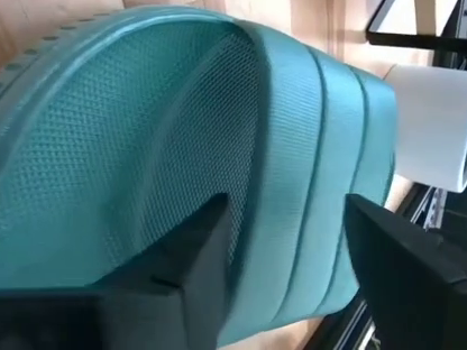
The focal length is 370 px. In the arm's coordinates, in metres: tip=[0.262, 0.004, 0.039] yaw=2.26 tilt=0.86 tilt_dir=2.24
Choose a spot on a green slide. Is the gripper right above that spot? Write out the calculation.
Green slide: pixel (167, 107)
Where the gripper would land: (296, 208)
Error right in the image ~ -0.019 m
Error up in the image ~ 0.029 m
Image right, in the arm's axes = (cos(yaw), sin(yaw)) = (cos(2.26), sin(2.26)) = (-0.636, 0.772)
Image up, in the arm's axes = (-sin(yaw), cos(yaw)) = (-0.772, -0.636)
Move = error right * image right + error up * image up = -0.019 * (-0.636, 0.772) + 0.029 * (-0.772, -0.636) = (-0.010, -0.033) m
Target = tip + move = (0.262, 0.004) + (-0.010, -0.033) = (0.252, -0.029) m
Distance to move = sqrt((-0.010)**2 + (-0.033)**2) = 0.034 m
Lined up (within 0.02 m)? 0.034 >= 0.02, so no
